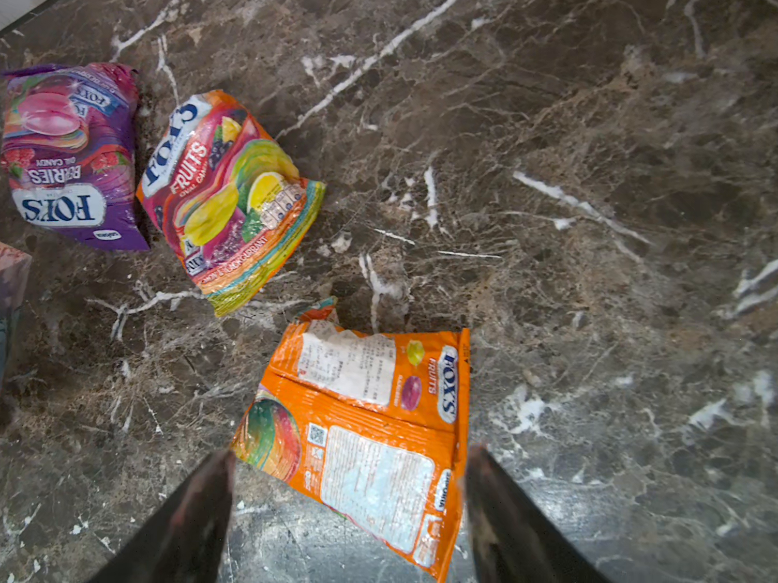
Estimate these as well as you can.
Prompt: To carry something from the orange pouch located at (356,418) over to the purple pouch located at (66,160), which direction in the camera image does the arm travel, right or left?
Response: Left

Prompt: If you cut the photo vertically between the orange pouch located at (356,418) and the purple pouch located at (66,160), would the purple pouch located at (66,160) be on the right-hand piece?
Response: No

